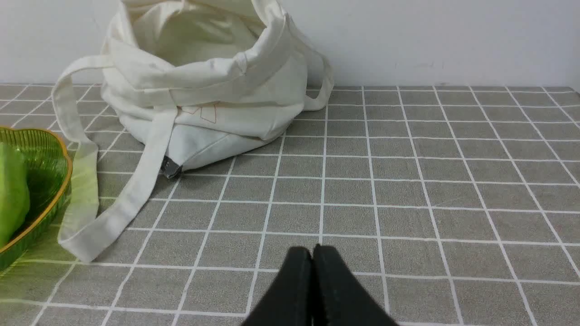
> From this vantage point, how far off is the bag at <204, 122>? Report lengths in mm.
About 402 mm
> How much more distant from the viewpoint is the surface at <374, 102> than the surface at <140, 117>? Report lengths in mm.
About 119 mm
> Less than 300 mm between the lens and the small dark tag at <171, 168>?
No
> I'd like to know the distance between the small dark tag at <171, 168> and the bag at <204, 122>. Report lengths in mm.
About 55 mm
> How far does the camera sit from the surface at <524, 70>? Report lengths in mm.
About 564 mm
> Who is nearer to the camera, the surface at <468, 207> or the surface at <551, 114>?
The surface at <468, 207>
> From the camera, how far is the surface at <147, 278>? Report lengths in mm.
About 318 mm
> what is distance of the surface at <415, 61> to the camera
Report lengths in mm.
About 563 mm
